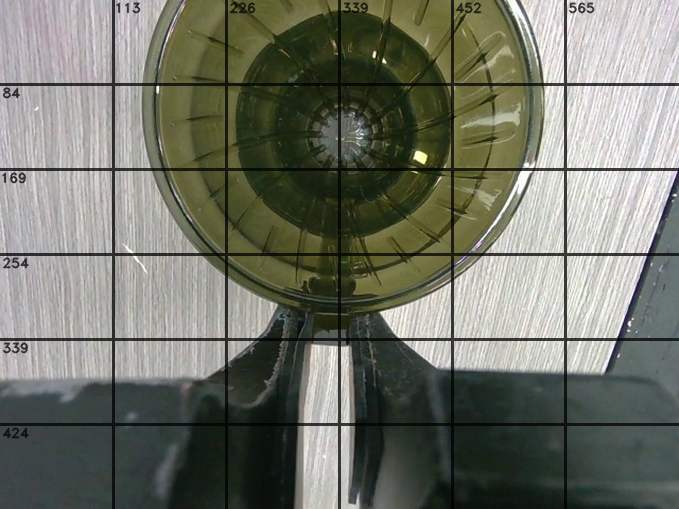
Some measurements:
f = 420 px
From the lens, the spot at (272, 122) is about 0.158 m away.
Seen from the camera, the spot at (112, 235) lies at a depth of 0.290 m.
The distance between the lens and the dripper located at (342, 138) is 0.184 m.
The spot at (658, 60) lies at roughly 0.269 m from the camera.
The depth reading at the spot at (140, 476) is 0.029 m.
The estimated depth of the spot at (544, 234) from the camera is 0.300 m.
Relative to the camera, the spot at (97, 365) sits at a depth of 0.318 m.
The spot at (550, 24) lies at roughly 0.260 m from the camera.
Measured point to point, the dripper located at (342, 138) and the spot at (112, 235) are 0.196 m apart.
